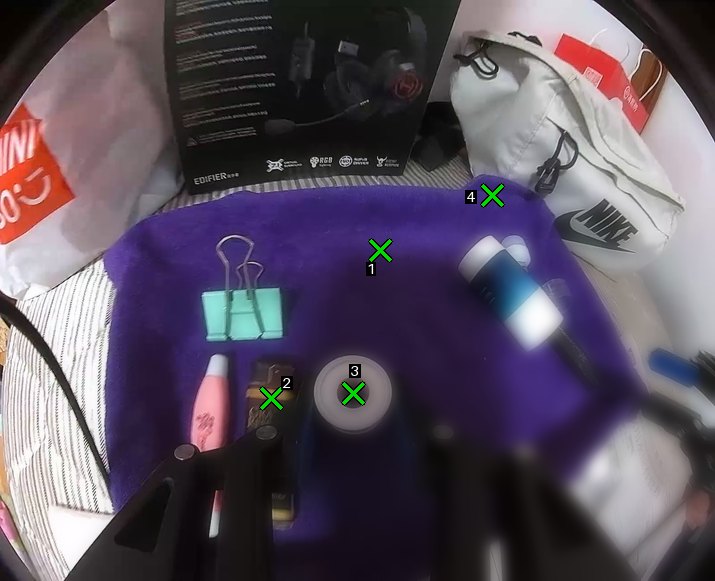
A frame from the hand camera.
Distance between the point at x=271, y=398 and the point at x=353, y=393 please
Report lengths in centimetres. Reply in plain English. Taking depth into account, the point at x=271, y=398 and the point at x=353, y=393 are 4 centimeters apart.
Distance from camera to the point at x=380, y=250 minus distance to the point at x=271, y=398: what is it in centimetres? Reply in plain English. The extra depth of the point at x=380, y=250 over the point at x=271, y=398 is 7 centimeters.
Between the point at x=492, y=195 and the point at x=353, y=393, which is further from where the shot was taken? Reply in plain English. Of the pair the point at x=353, y=393 and the point at x=492, y=195, the one farther out is the point at x=492, y=195.
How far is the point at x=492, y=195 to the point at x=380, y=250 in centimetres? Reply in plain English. The distance separating the point at x=492, y=195 and the point at x=380, y=250 is roughly 12 centimeters.
